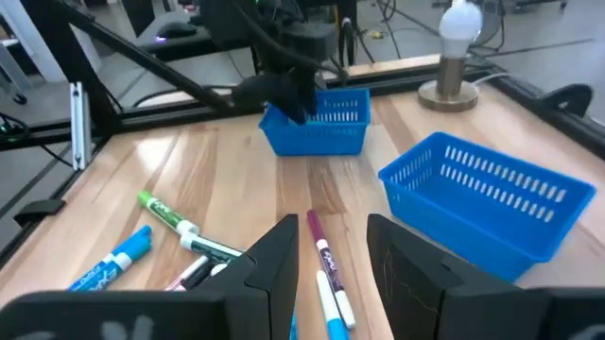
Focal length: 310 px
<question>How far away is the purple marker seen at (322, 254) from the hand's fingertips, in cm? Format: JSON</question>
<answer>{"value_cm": 20.2}</answer>
